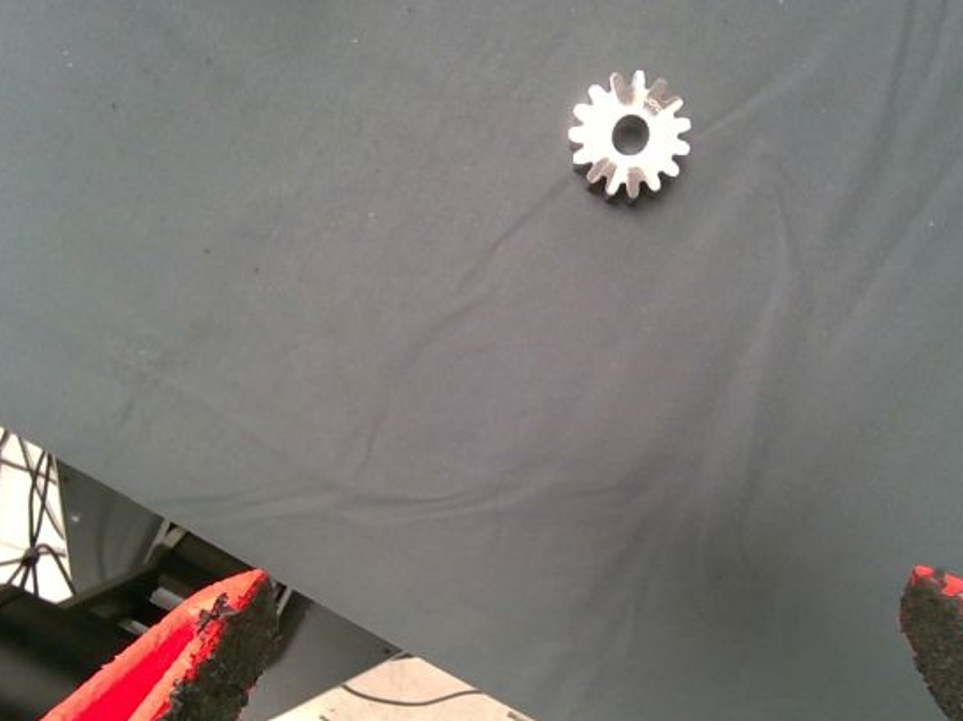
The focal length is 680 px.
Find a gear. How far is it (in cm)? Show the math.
Location: (627, 131)
Opposite edges: (591, 86), (662, 175)
Size in pixels = sqrt((662 - 591)^2 + (175 - 86)^2) = 114 px
Real size ≈ 4.9 cm
Depth = focal length * real size / size in pixels = 680 * 4.9 / 114 = 29.2 cm
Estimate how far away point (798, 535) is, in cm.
35.5
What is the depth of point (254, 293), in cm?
33.4
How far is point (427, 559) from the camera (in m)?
0.36
